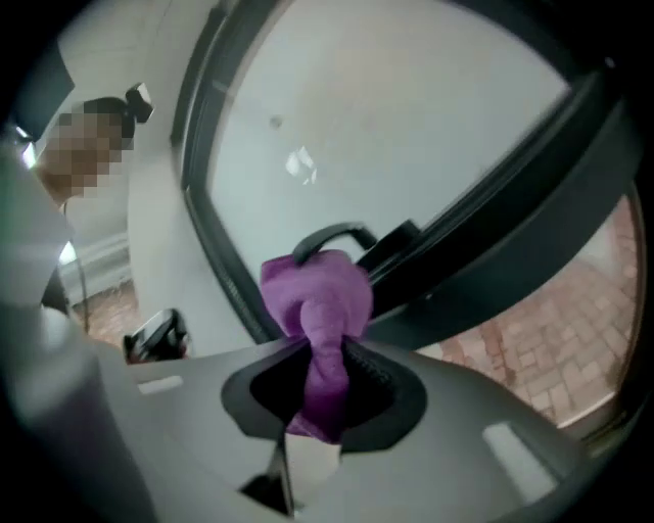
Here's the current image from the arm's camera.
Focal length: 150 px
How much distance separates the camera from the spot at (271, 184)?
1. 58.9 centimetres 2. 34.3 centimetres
2
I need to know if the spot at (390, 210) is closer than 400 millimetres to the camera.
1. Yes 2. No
1
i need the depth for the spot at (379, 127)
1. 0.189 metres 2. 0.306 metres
1
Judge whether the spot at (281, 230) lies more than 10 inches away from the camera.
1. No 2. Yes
2
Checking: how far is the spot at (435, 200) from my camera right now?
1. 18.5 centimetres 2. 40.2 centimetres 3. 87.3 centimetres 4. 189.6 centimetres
1
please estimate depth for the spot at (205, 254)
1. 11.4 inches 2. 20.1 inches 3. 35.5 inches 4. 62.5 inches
2
